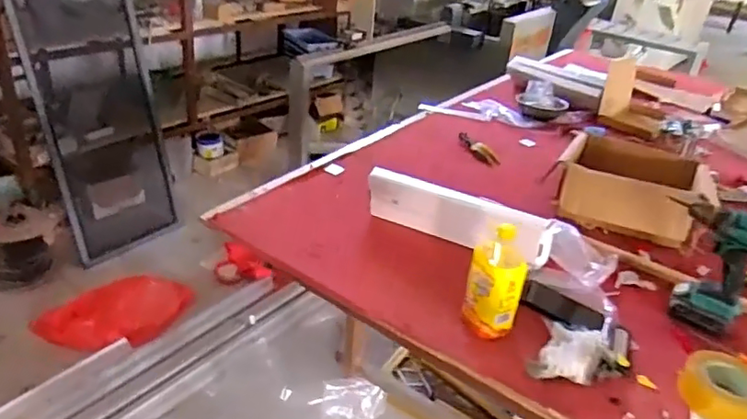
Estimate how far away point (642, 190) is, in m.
1.397
